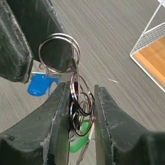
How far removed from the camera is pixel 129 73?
0.626 meters

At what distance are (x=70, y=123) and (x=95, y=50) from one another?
526mm

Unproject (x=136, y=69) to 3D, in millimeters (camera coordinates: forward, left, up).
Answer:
(638, -131, 32)

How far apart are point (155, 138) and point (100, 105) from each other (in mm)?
75

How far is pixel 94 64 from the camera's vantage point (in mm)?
619

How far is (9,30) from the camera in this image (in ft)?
0.375

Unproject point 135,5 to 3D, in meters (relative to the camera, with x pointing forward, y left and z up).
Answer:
(0.782, -0.160, 0.233)

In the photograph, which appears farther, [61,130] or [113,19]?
[113,19]

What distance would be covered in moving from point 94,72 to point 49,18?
464 mm

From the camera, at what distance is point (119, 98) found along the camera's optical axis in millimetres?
581

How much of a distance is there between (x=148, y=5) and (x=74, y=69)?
2.352ft

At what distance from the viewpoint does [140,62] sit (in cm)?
64.1

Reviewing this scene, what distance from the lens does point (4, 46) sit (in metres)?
0.116

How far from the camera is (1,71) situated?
12.0 cm

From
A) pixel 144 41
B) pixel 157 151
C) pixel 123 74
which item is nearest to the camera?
pixel 157 151

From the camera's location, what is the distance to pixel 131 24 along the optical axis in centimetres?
72.5

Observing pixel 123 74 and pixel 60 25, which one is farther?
pixel 123 74
